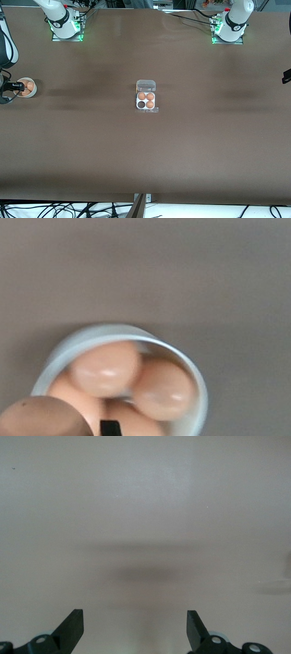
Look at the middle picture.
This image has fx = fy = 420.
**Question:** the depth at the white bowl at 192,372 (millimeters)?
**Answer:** 303 millimeters

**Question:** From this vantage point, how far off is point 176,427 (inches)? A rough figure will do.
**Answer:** 12 inches

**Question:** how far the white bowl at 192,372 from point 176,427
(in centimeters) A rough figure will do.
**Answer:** 4 centimeters

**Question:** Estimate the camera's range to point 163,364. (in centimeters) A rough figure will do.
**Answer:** 29 centimeters

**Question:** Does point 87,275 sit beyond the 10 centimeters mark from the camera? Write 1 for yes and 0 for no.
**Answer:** 1

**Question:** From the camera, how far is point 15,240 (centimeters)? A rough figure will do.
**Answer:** 27 centimeters

